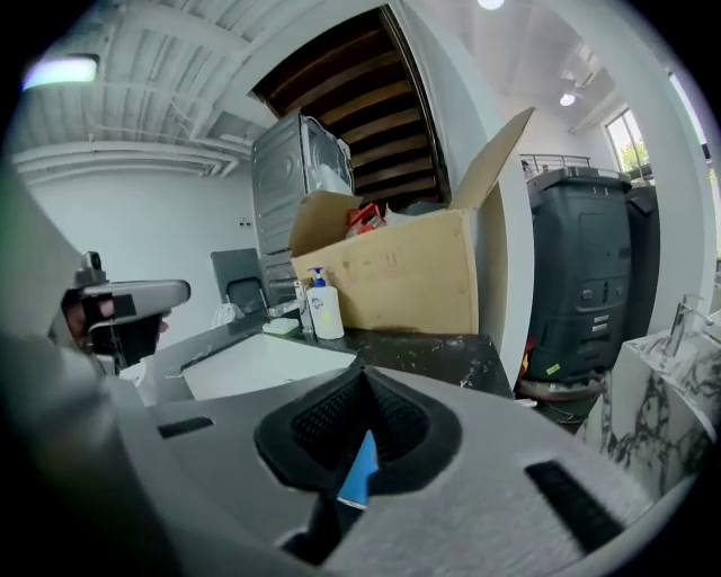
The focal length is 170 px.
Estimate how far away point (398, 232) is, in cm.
33.9
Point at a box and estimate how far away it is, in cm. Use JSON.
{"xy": [409, 275], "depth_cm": 36.5}
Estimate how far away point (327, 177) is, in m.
0.87
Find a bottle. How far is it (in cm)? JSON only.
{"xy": [323, 305], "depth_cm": 43.1}
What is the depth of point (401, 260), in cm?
36.0
